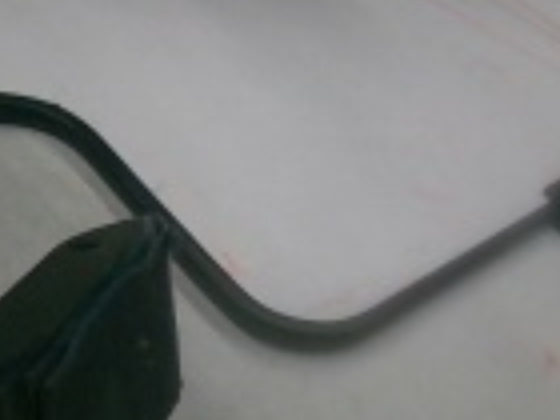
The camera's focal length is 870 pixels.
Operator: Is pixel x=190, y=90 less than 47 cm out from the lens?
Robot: Yes.
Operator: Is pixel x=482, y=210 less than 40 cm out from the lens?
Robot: Yes.
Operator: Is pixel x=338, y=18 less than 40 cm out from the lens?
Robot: Yes.
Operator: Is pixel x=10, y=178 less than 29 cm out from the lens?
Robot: Yes.
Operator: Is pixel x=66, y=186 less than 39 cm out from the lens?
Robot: Yes.
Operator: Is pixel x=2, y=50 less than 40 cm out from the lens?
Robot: Yes.
